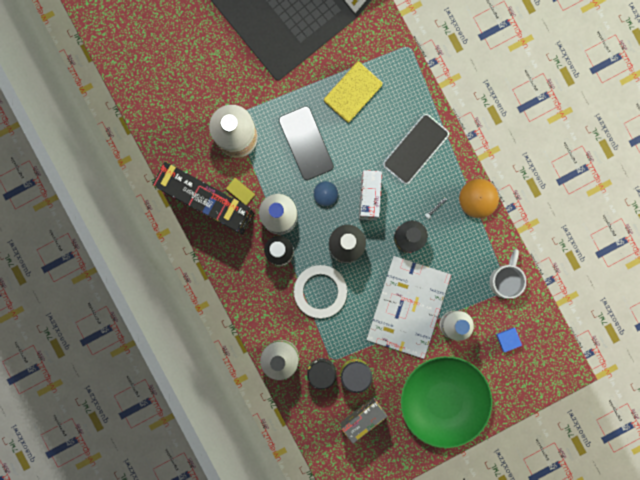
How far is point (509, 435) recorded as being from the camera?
14.928ft

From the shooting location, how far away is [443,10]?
4.584 m

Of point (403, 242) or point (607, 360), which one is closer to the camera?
point (403, 242)

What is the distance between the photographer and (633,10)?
4.584 meters

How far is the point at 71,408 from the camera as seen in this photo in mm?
4552

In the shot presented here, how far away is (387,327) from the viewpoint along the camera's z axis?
3.640 metres

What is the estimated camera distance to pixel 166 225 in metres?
4.567

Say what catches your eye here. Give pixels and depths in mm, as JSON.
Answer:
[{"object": "bottle", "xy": [347, 243], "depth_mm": 3354}]

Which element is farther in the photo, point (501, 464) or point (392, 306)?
point (501, 464)

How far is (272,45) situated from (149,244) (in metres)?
0.757

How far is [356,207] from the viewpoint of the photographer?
3.657m

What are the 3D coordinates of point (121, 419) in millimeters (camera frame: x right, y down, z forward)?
(-529, 478, 4551)

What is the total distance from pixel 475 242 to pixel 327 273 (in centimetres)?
32.4

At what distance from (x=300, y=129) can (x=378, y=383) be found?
567 mm

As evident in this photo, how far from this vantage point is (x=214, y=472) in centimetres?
305.7

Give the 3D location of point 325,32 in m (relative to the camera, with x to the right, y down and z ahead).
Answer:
(0.012, -0.444, 3.657)

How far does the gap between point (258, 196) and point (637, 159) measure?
4.417 ft
